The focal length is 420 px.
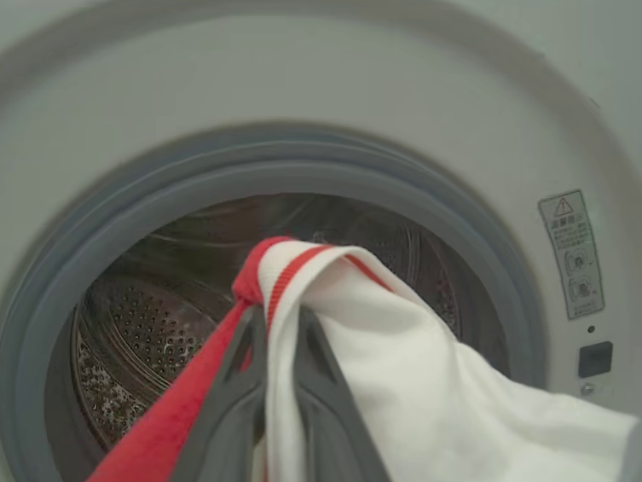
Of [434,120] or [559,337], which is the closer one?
[434,120]

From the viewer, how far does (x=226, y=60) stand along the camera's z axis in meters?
0.18

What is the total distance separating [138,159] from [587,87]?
211 mm

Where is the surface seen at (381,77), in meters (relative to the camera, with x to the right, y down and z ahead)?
(0.027, -0.075, 0.197)

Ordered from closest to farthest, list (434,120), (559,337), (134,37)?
(134,37) → (434,120) → (559,337)

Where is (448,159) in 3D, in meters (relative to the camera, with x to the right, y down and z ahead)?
(0.063, -0.039, 0.214)

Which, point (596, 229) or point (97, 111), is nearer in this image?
point (97, 111)

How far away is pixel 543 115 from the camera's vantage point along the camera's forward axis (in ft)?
0.70

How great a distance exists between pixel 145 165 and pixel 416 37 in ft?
0.45

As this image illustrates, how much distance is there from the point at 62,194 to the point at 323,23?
140 mm

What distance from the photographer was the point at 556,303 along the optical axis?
0.25 m

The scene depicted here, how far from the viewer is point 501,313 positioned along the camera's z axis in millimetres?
238

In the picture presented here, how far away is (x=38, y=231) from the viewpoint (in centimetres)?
18.0

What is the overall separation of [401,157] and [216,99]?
91mm

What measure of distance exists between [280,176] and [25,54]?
0.12m

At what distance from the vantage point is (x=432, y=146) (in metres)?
0.21

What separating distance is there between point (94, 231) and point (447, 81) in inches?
7.09

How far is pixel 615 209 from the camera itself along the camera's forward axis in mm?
234

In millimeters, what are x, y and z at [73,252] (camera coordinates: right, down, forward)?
(-117, 6, 186)

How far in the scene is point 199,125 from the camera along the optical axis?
0.18 metres

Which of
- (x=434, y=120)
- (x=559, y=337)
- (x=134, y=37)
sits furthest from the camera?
(x=559, y=337)

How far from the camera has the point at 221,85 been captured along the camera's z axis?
0.18 m

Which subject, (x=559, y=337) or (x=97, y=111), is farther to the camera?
(x=559, y=337)
